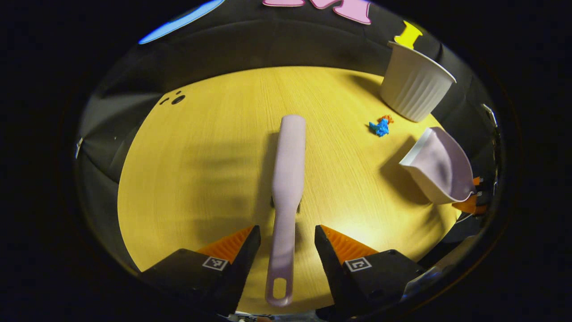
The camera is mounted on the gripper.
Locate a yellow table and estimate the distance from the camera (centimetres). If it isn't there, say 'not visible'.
(201, 170), 20.6 cm
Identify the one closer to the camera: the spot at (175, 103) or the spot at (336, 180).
The spot at (336, 180), by the look of it.
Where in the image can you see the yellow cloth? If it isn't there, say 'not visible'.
not visible
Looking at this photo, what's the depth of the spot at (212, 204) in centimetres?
Its depth is about 18.1 cm.
